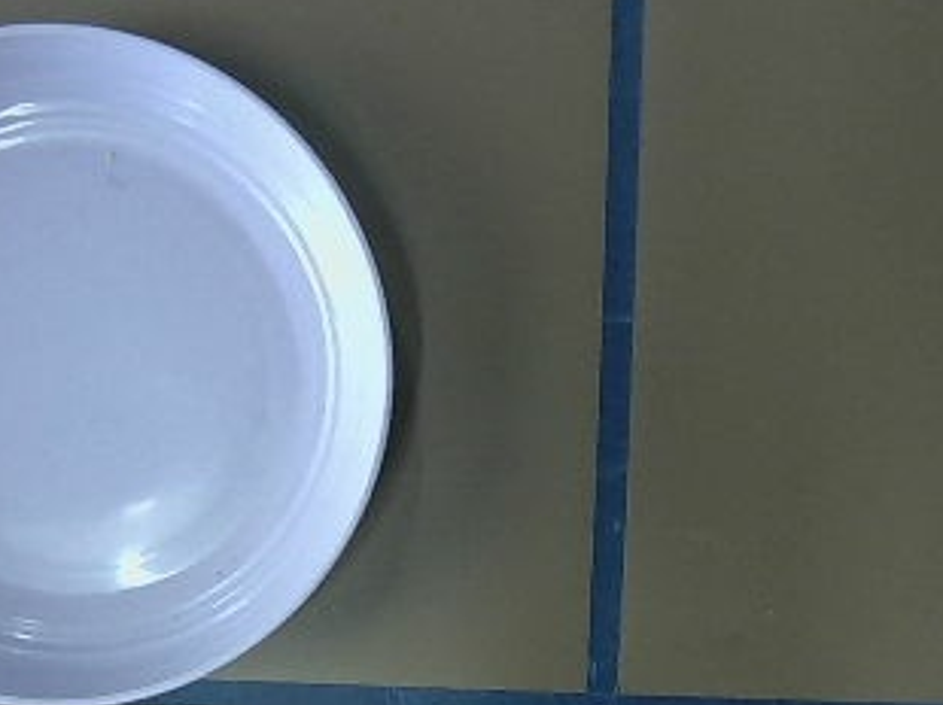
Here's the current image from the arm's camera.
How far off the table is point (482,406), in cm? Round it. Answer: 0 centimetres.
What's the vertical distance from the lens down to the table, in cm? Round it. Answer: 44 centimetres.
